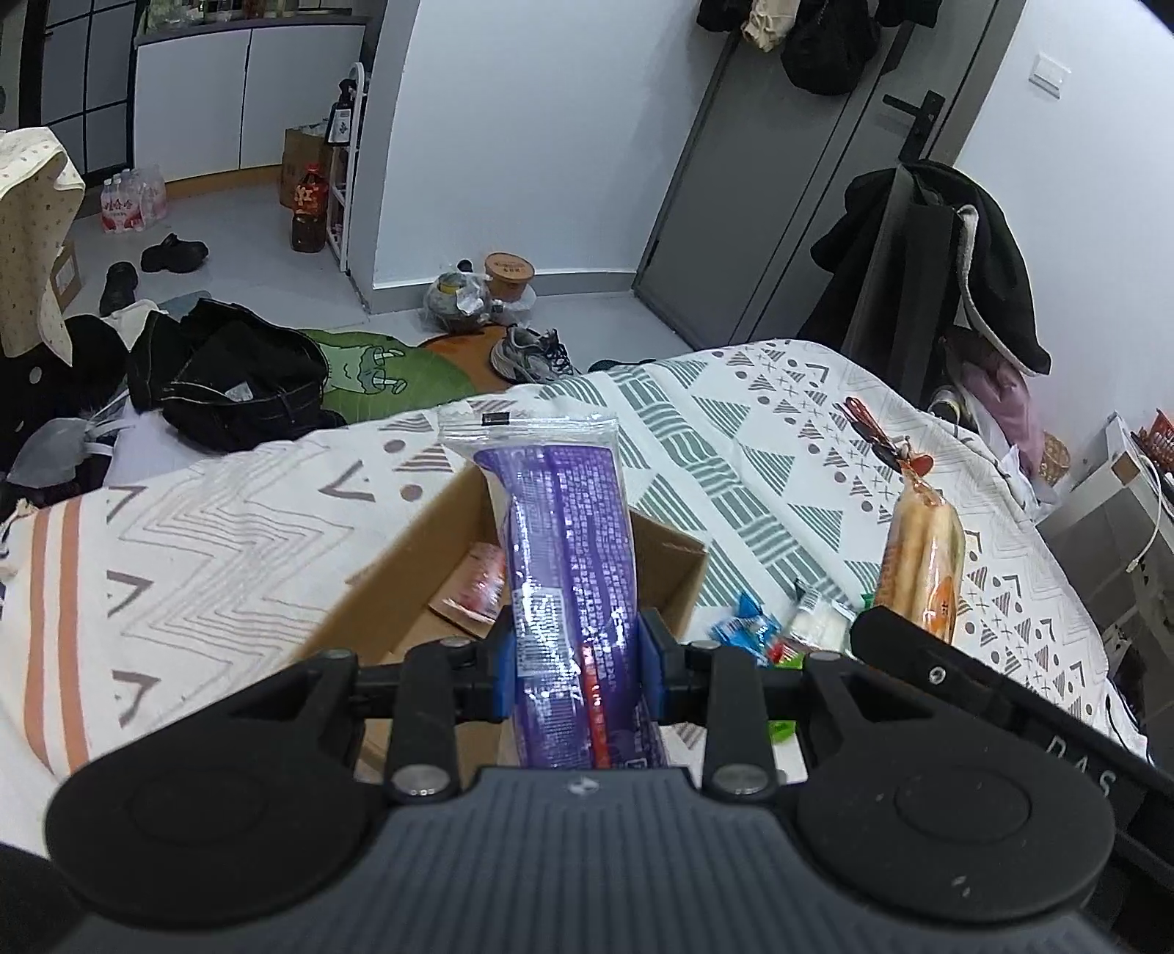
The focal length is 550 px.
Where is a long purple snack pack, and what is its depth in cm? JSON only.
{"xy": [580, 713], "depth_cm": 12.2}
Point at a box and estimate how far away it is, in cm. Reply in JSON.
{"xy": [385, 617], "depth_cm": 28.9}
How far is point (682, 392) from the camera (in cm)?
60.5
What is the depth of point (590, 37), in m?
1.024
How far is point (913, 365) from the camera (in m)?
0.732
